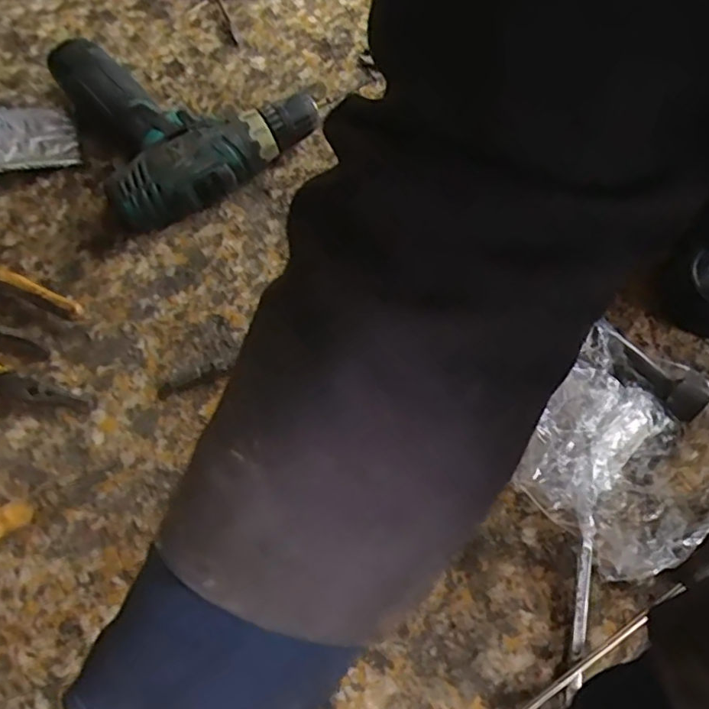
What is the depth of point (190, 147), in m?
0.517
